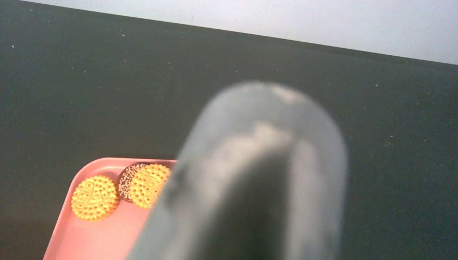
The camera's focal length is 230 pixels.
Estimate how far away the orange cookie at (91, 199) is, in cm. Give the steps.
Actual size ≈ 4.7 cm
Edges: (71, 206), (116, 191)
Apparent size = √((116 − 71)² + (206 − 191)²) = 47 px
Distance from the camera = focal length × actual size ÷ apparent size = 230 × 4.7 ÷ 47 = 23.0 cm
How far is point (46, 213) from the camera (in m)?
0.25
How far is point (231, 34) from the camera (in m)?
0.40
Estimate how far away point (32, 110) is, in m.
0.32
